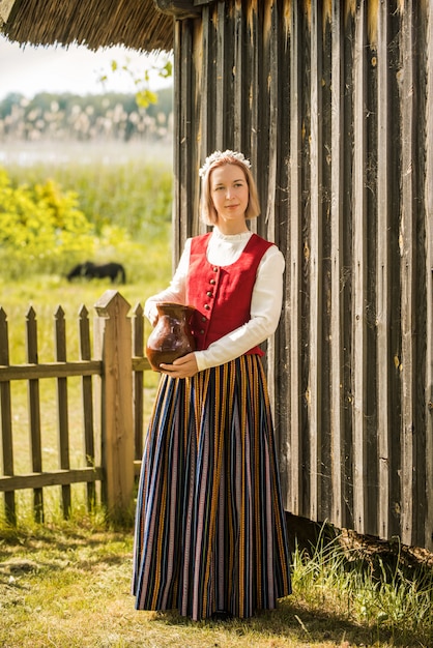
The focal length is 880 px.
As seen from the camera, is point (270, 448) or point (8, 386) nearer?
point (270, 448)

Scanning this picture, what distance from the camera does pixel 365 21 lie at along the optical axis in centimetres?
397

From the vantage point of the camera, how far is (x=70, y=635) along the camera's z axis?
153 inches

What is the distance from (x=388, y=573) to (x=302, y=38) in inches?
110

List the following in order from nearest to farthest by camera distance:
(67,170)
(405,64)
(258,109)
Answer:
(405,64) → (258,109) → (67,170)

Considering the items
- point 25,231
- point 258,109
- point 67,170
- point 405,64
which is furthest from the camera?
point 67,170

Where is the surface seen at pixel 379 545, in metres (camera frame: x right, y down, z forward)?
(0.90, 1.22, 4.83)

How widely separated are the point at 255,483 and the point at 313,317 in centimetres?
91

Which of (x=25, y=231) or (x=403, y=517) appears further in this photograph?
(x=25, y=231)

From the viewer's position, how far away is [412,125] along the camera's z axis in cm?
375

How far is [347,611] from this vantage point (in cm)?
409

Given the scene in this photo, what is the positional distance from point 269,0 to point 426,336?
6.63 feet

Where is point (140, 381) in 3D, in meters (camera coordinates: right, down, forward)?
(-0.51, 0.39, 5.93)

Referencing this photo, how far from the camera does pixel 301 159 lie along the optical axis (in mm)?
4410

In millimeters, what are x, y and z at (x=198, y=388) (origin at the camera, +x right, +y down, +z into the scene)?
(-81, 289, 3918)

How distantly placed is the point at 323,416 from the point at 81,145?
19918mm

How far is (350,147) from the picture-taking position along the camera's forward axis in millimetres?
4105

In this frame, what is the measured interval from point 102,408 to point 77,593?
1.49m

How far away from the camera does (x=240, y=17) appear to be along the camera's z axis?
471 centimetres

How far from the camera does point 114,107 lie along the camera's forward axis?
3050cm

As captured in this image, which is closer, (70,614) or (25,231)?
(70,614)

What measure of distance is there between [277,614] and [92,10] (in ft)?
11.8

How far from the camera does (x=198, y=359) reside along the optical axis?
12.5 feet
